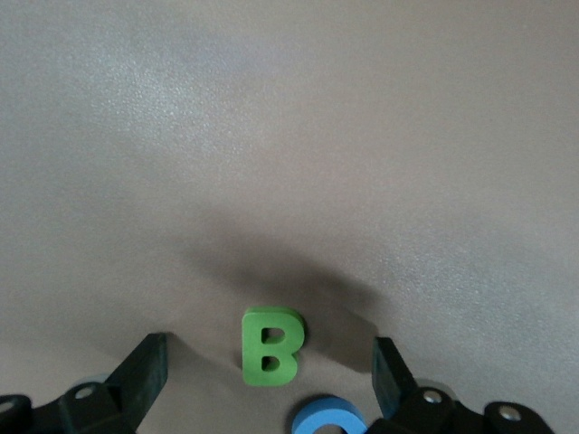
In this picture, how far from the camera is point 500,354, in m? 0.148 metres
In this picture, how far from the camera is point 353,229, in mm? 141 millimetres
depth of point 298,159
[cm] 13.8 centimetres
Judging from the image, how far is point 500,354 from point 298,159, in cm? 11.9 centimetres
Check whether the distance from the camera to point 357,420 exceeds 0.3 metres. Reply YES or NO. NO
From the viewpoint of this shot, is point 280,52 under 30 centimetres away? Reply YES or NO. YES
